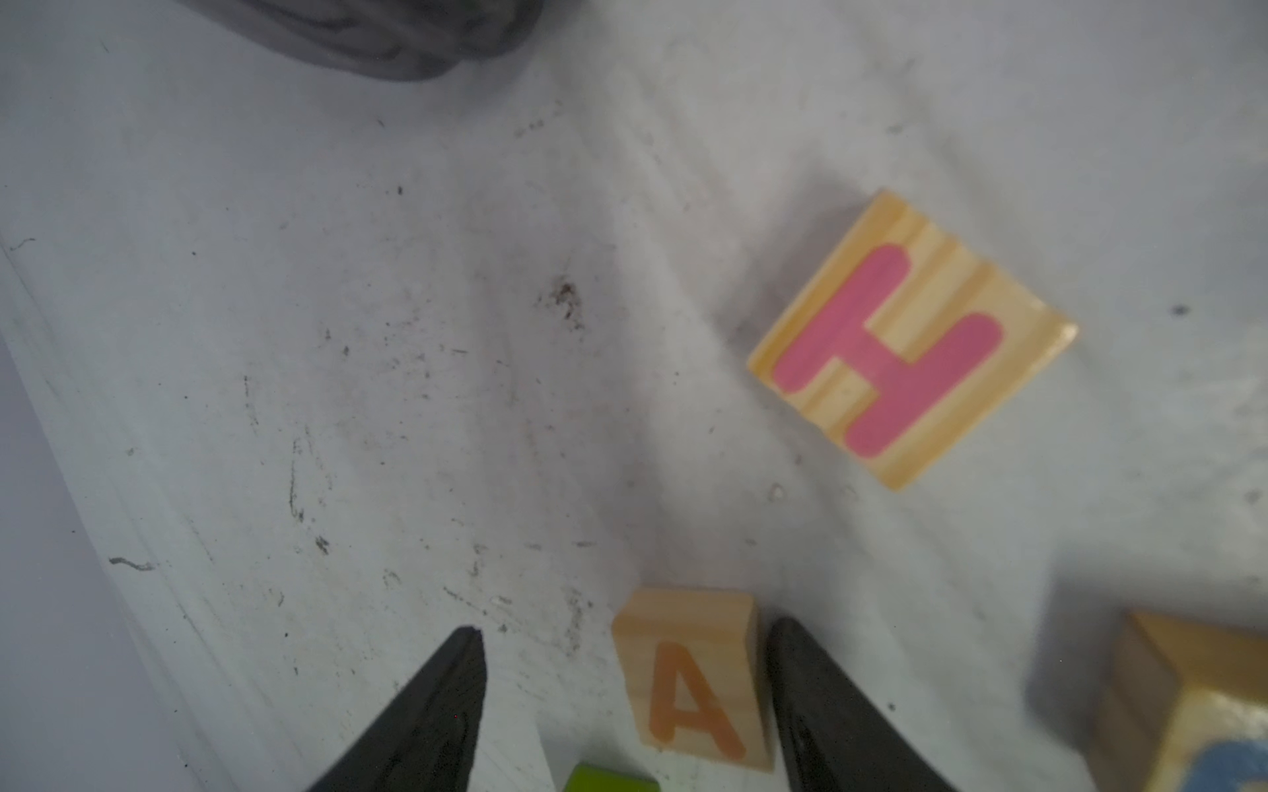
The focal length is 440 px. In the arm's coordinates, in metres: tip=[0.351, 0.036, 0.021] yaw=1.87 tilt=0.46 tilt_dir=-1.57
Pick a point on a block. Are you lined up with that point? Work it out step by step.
Block: at (689, 676)
Where the gripper would land: (629, 642)
Error right in the image ≈ 0.014 m
Error up in the image ≈ -0.002 m
Image right, in the arm's axes = (cos(yaw), sin(yaw)) = (cos(1.87), sin(1.87)) = (-0.295, 0.956)
Image up, in the arm's axes = (-sin(yaw), cos(yaw)) = (-0.956, -0.295)
Move = error right × image right + error up × image up = 0.014 × (-0.295, 0.956) + (-0.002) × (-0.956, -0.295) = (-0.002, 0.014) m
Goal = tip + move = (0.351, 0.036) + (-0.002, 0.014) = (0.349, 0.050) m
Length of the move = √((-0.002)² + 0.014²) = 0.014 m
Lined up (within 0.02 m)? 0.014 < 0.02, so yes
